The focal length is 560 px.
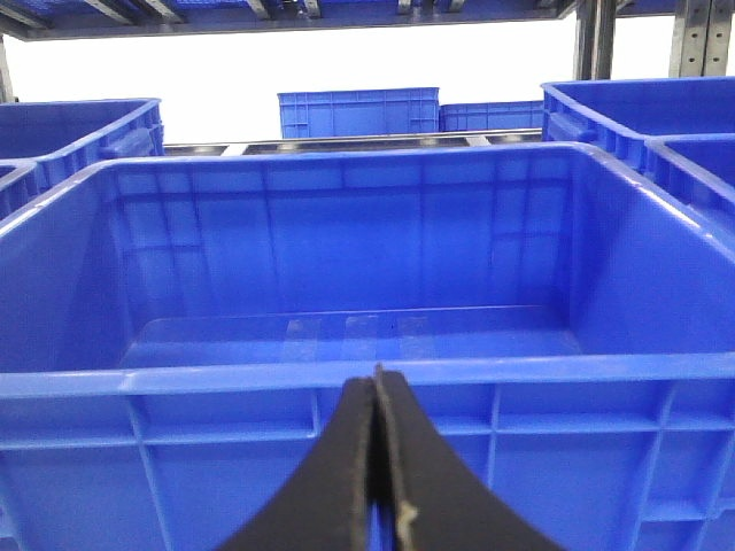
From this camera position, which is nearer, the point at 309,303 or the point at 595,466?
the point at 595,466

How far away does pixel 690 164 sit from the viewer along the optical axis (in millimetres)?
420

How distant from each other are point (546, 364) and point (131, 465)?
0.17 meters

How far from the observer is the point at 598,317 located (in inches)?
17.75

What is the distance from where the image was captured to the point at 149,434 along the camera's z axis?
22.0cm

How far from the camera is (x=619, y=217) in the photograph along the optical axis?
0.41 meters

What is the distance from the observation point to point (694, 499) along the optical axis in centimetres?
23.6

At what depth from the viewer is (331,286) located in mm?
540

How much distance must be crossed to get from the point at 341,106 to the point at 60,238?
119.8cm

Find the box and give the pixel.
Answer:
(346, 380)

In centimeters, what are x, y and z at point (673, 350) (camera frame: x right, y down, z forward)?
(18.4, 5.3, 34.0)

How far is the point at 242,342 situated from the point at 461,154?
0.26 meters

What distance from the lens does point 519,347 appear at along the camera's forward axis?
19.50 inches

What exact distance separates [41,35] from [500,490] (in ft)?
7.95

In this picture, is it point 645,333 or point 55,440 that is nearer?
point 55,440

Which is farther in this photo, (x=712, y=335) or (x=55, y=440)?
(x=712, y=335)

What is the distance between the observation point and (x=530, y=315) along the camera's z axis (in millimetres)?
538

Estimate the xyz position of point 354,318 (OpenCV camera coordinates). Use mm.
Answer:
(-9, 54, 545)
